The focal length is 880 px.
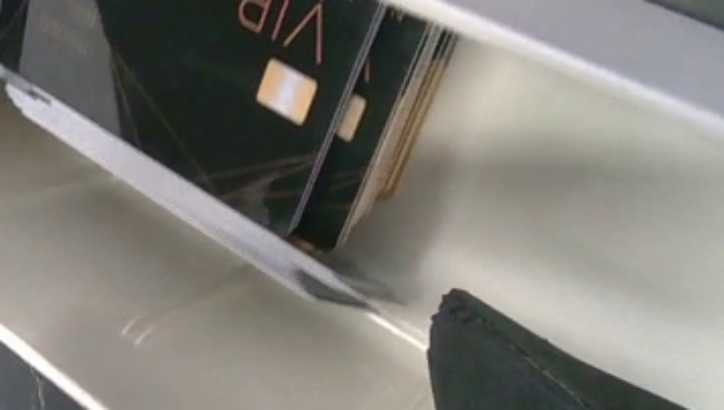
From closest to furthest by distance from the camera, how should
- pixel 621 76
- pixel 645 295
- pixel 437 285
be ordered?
pixel 621 76 < pixel 645 295 < pixel 437 285

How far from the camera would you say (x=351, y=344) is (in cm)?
20.8

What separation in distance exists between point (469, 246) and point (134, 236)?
0.08 meters

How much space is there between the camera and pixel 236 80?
0.17 m

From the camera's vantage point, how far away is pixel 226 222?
0.583 feet

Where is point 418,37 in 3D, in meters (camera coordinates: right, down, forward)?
(0.009, -0.030, 0.161)

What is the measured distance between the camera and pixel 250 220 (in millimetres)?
175

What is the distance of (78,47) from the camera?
0.18 meters

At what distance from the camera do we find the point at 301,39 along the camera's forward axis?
0.16 metres

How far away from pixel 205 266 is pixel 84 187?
0.04 meters

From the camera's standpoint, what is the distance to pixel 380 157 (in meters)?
0.17

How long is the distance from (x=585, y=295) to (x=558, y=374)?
9.9 centimetres

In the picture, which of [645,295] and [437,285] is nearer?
[645,295]

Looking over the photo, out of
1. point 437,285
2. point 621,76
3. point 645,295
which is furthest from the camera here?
point 437,285

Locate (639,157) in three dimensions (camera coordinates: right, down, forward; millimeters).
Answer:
(55, -10, 191)

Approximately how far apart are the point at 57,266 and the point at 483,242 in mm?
98

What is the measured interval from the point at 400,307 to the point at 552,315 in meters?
0.04

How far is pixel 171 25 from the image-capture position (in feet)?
0.56

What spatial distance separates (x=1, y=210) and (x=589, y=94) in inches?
5.33

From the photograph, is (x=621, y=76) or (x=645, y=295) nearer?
(x=621, y=76)

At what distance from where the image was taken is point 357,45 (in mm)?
157

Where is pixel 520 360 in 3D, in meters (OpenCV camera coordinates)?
(0.019, 0.019, 0.113)

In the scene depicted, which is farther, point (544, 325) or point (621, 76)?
point (544, 325)
